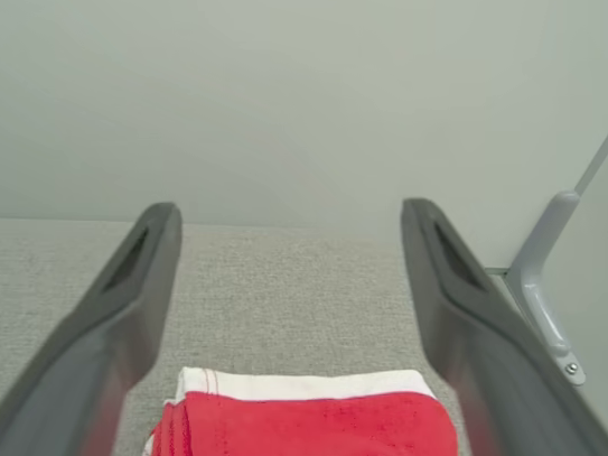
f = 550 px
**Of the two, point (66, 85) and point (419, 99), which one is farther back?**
point (419, 99)

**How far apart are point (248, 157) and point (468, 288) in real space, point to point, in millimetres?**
~627 mm

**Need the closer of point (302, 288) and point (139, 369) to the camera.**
point (139, 369)

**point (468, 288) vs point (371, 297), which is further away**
point (371, 297)

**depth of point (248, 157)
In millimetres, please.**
~701 mm

